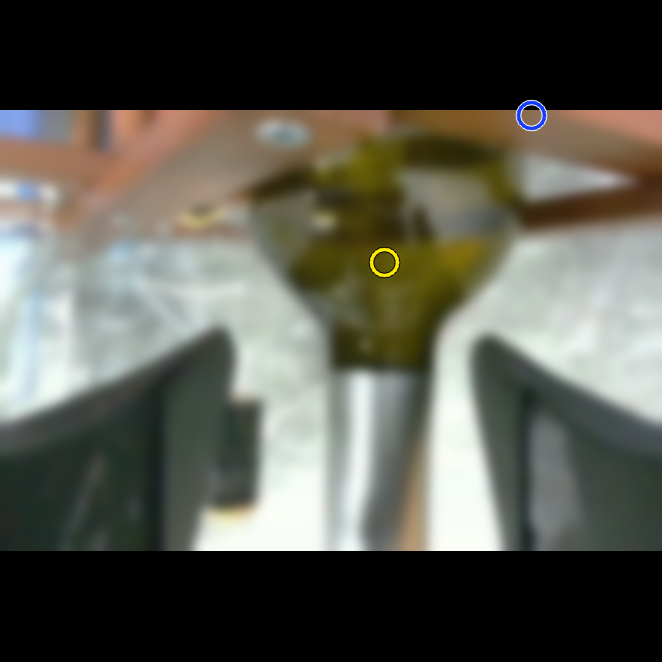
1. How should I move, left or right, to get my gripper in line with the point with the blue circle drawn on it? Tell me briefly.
Right, judging by the image.
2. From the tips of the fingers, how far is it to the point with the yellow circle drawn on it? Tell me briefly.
4.0 cm, roughly.
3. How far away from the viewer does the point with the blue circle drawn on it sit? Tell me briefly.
Estimated at 8.7 cm.
